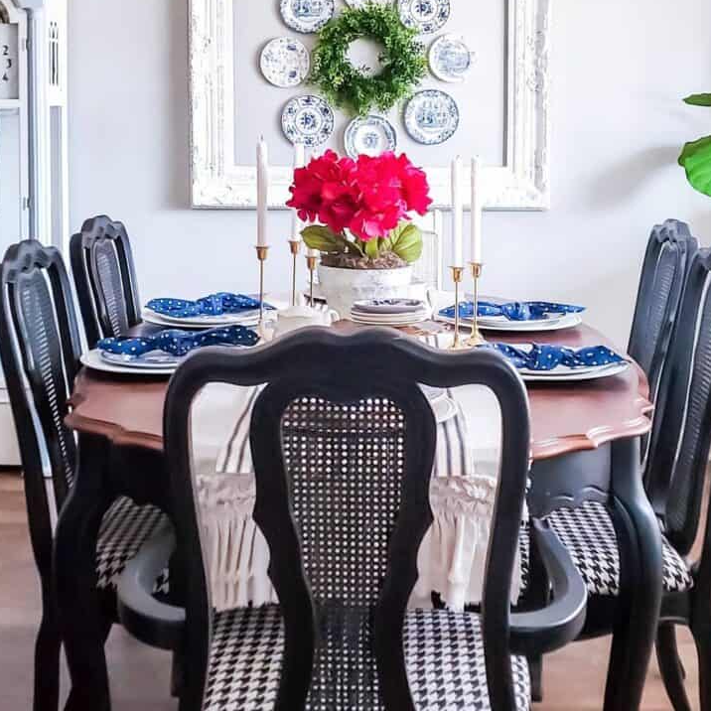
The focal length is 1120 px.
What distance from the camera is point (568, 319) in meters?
2.54

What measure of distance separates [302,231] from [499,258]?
1.82m

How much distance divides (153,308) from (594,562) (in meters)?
1.27

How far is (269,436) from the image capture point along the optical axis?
1210 millimetres

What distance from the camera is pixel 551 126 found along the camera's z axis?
4027 millimetres

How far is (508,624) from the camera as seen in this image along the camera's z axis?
1.32 metres

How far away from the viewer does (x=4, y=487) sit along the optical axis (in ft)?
12.6

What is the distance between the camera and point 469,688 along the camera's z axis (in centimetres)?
145

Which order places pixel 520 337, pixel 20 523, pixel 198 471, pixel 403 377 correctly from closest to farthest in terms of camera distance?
pixel 403 377 → pixel 198 471 → pixel 520 337 → pixel 20 523

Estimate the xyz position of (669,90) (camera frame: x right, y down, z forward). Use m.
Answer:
(1.13, -0.95, 4.03)

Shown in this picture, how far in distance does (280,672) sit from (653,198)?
312cm

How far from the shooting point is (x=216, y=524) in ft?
4.91

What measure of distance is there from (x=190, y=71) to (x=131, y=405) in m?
2.43

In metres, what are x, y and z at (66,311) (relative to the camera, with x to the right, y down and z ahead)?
(-0.58, -0.09, 2.23)

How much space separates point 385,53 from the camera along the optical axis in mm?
3953

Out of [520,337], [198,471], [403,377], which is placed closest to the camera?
[403,377]

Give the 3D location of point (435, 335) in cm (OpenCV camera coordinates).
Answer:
(17, -4, 234)

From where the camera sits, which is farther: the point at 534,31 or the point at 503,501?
the point at 534,31

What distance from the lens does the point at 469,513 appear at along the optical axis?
151 cm

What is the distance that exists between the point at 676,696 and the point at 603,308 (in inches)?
81.6

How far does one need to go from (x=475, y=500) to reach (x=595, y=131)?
282 centimetres

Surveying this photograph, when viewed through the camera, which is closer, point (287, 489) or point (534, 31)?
point (287, 489)

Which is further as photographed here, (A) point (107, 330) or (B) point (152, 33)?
(B) point (152, 33)
